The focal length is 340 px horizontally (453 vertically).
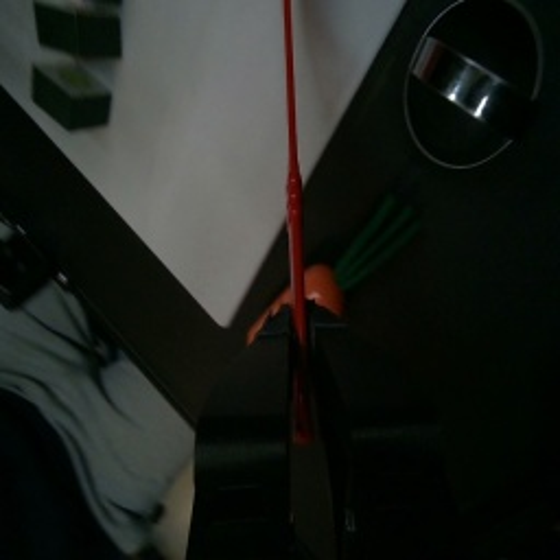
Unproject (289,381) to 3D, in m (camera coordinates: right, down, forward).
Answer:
(0.002, 0.020, 0.091)

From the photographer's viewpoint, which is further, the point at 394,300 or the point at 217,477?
the point at 394,300

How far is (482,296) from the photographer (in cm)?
20.8

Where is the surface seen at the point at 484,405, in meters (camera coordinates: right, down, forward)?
(0.137, 0.063, 0.229)

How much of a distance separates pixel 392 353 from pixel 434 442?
0.18m

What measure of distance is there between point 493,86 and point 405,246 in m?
0.08

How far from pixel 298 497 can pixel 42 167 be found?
0.33 m

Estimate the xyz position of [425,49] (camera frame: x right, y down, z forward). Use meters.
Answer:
(0.072, -0.087, 0.169)

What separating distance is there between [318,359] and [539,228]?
15.9cm

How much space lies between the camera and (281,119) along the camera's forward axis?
21.6cm

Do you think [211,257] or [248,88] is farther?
[211,257]

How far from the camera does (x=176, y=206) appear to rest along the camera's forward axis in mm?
266

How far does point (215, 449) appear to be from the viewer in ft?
0.23

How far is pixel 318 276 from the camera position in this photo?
0.23 m

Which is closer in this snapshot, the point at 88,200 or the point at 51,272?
the point at 88,200

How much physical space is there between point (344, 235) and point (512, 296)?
0.10 meters

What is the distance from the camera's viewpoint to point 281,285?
0.836 feet

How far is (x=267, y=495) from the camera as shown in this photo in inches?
2.74

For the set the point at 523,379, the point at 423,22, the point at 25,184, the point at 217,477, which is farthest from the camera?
the point at 25,184

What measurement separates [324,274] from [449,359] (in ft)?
0.31

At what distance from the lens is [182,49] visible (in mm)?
225

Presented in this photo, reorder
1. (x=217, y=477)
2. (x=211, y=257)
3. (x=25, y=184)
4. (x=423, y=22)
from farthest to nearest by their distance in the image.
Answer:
(x=25, y=184) > (x=211, y=257) > (x=423, y=22) > (x=217, y=477)

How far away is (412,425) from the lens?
0.07m
